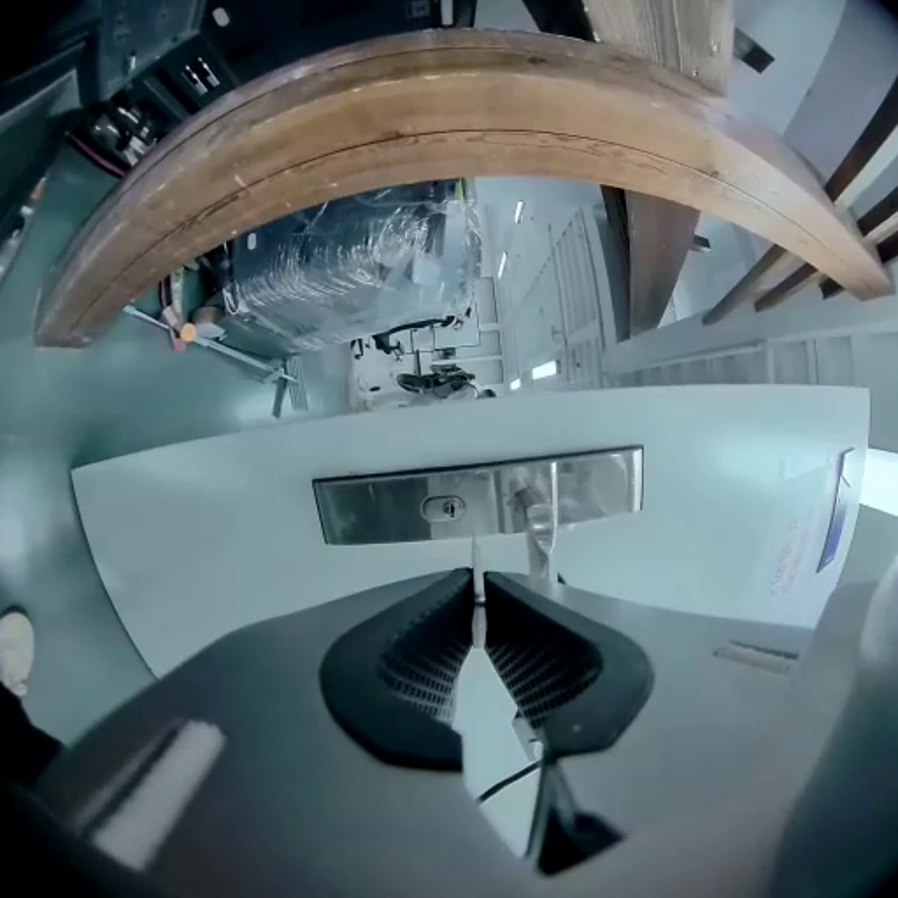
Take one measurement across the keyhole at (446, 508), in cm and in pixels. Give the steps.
Real size ~ 4.1 cm
Edges: (420, 508), (465, 508)
Size in pixels = 465 - 420 = 45 px
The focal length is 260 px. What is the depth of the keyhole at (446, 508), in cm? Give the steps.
Depth = focal length * real size / size in pixels = 260 * 4.1 / 45 = 23.7 cm
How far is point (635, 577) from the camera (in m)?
0.260
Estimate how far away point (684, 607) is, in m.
0.270
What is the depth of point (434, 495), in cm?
23.1
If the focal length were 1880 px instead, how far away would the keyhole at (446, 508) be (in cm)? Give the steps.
Depth = focal length * real size / size in pixels = 1880 * 4.1 / 45 = 171.3 cm
